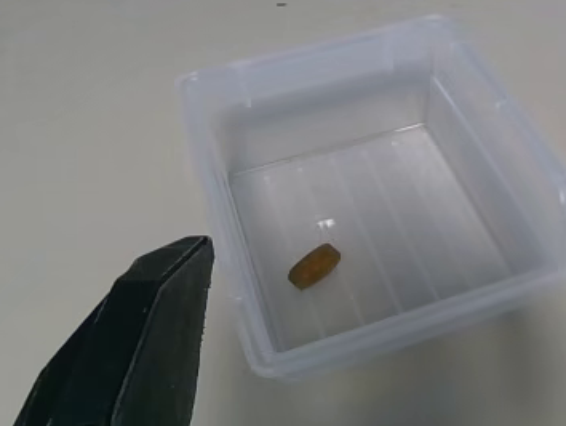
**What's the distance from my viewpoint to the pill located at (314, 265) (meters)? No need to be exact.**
about 0.21 meters

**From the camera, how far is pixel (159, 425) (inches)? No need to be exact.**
about 4 inches

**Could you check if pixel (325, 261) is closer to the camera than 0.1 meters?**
no

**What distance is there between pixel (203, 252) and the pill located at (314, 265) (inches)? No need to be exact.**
about 4 inches

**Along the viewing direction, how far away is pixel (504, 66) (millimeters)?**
about 269 millimeters

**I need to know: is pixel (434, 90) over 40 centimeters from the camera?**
no

